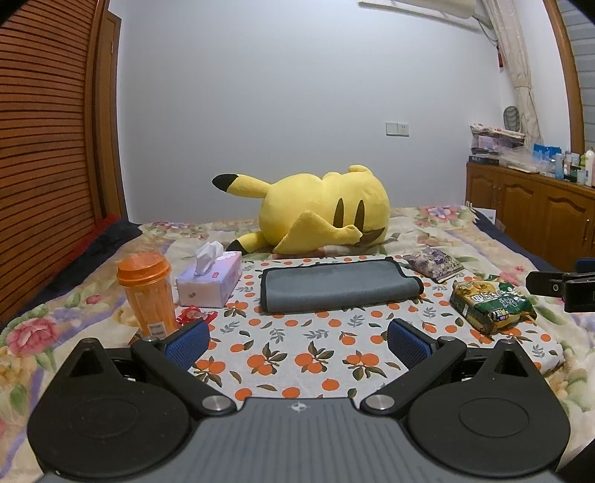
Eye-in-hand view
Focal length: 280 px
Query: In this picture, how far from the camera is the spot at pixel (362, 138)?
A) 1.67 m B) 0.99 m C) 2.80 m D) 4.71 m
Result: A
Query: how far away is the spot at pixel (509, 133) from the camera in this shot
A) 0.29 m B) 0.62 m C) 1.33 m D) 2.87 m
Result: C
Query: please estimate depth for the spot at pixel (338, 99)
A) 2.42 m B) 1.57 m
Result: B
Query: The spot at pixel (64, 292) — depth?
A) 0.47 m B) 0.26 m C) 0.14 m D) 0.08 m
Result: A
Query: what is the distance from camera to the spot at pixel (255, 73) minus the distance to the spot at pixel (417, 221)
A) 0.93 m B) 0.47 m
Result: B
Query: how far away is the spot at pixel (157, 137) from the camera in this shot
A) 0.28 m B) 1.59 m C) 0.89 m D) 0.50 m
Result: B
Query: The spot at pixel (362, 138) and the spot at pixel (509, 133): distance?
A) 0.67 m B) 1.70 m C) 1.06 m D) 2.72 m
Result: C
